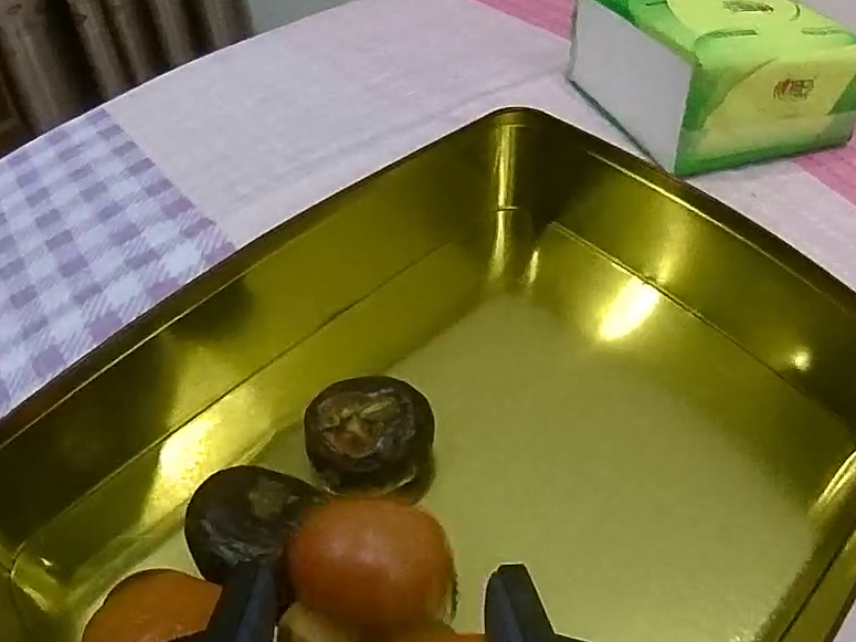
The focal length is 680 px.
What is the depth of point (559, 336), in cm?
22.0
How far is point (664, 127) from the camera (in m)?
0.260
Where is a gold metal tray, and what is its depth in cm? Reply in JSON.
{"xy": [676, 421], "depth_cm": 19.7}
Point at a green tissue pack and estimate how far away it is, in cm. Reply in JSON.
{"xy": [712, 72], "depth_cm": 22.6}
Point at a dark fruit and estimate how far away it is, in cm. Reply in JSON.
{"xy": [369, 427], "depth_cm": 18.4}
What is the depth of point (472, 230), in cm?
24.9
